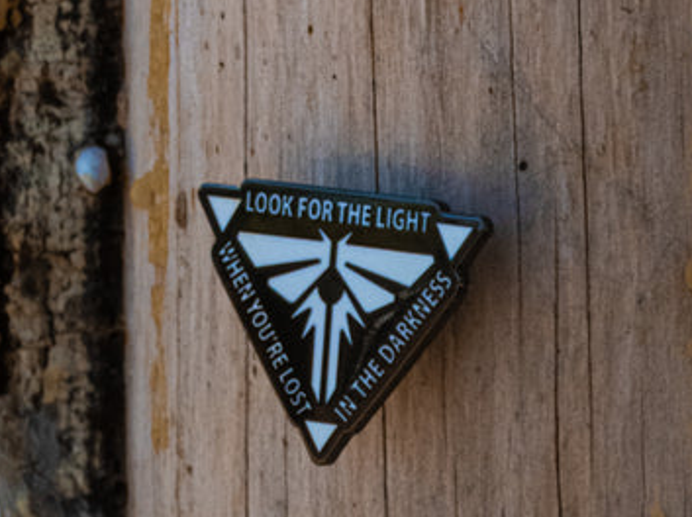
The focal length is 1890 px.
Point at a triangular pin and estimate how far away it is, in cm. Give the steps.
Pixel: (338, 292)
Edge pixels: (289, 185), (383, 400)
Apparent size = sqrt((383 - 289)^2 + (400 - 185)^2) = 235 px
Real size: about 2.5 cm
Depth = focal length * real size / apparent size = 1890 * 2.5 / 235 = 20.1 cm
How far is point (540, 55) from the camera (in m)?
0.194
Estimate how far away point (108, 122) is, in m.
0.238
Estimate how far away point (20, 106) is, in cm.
24.2
